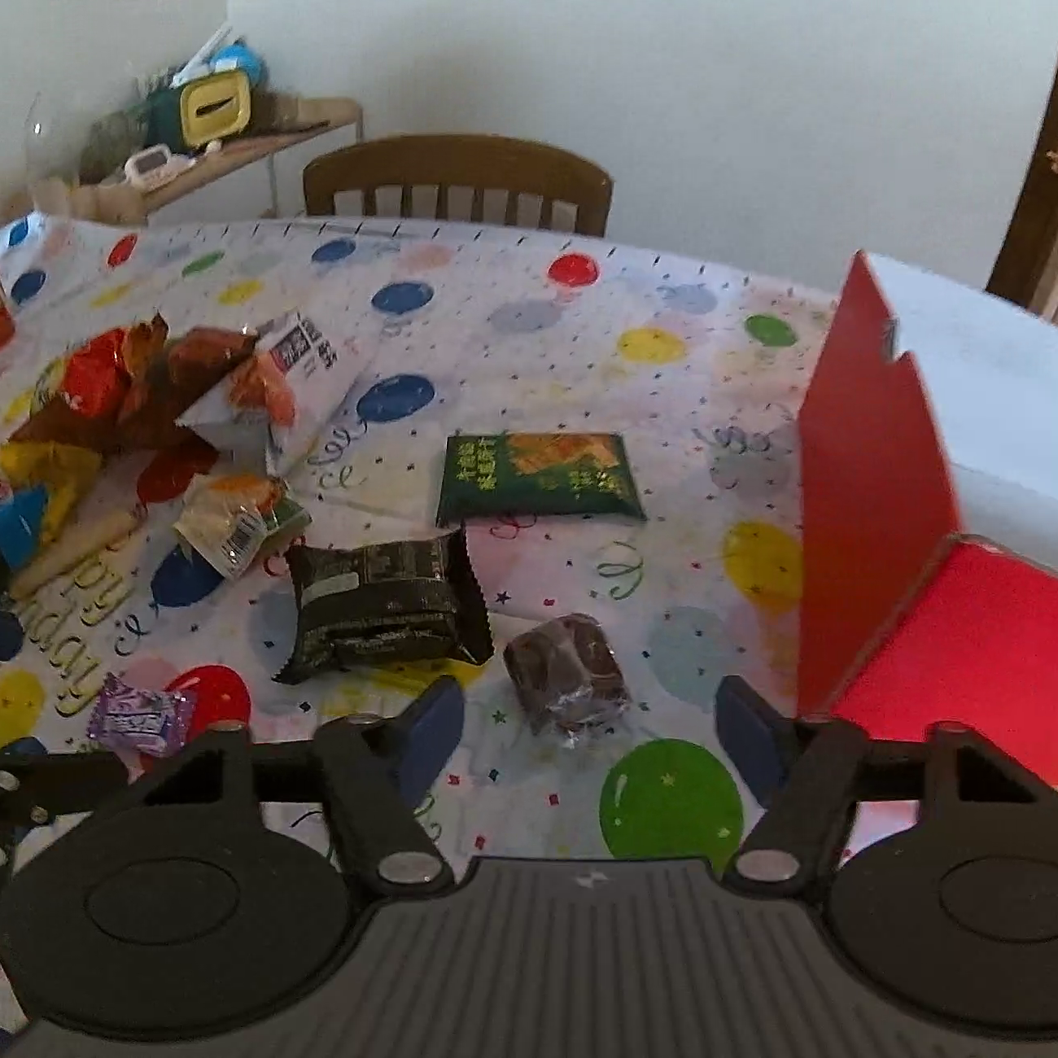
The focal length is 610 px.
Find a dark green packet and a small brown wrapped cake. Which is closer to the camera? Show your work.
Dark green packet: at (544, 477), depth ≈ 25.5 cm
Small brown wrapped cake: at (570, 664), depth ≈ 18.2 cm
Compare the depths: 18.2 < 25.5
Closer to the camera: small brown wrapped cake
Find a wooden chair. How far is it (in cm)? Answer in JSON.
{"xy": [458, 177], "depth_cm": 70.3}
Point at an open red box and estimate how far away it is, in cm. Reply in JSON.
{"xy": [1028, 570], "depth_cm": 11.3}
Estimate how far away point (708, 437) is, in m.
0.304
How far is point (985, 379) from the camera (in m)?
0.275
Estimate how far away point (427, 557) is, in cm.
20.5
